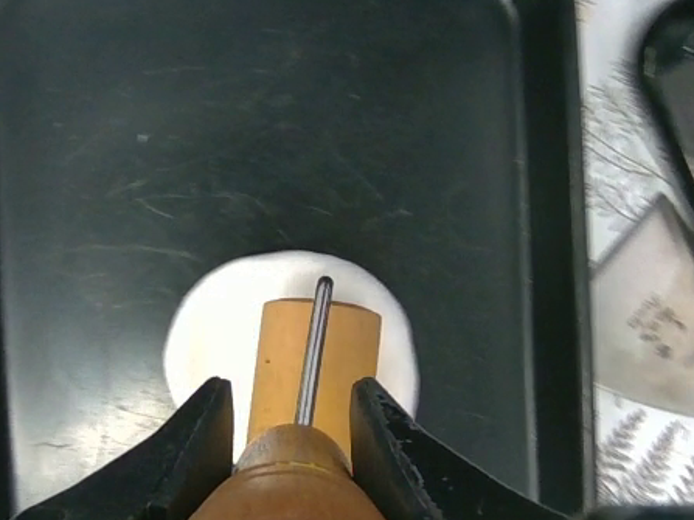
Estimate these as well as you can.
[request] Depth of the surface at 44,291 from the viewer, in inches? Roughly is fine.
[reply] Roughly 10 inches.
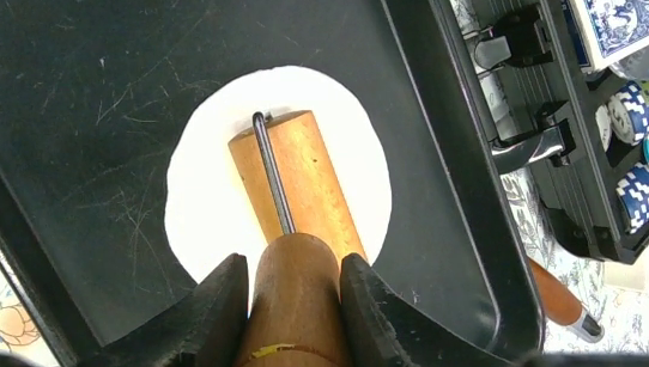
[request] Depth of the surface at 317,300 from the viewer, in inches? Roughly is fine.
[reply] Roughly 5 inches.
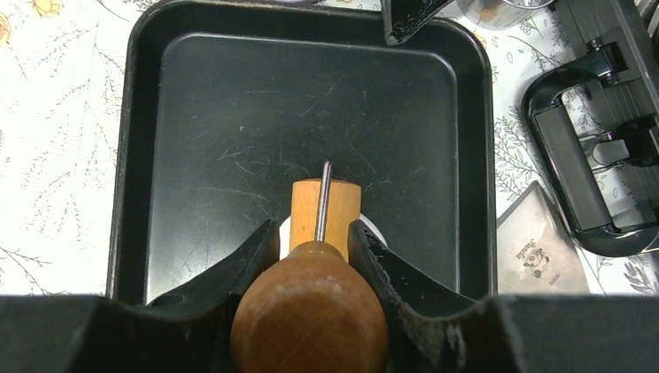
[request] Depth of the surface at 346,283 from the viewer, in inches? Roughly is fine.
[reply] Roughly 3 inches.
